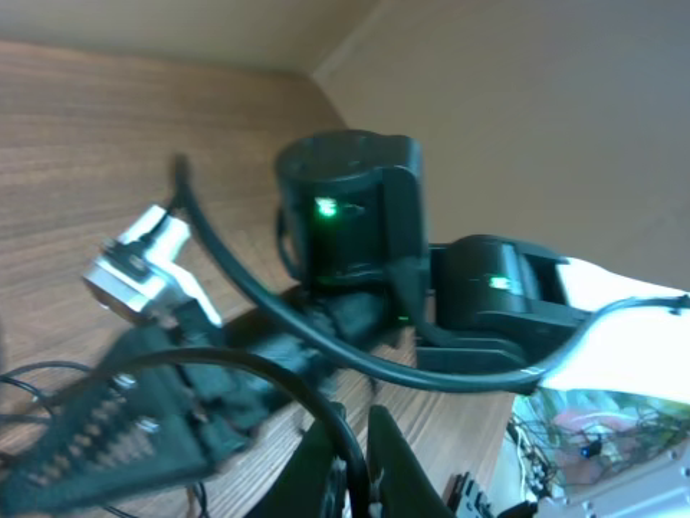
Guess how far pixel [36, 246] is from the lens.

0.409 m or so.

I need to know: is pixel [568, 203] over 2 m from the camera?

no

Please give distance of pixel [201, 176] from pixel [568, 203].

They're about 0.649 m apart.

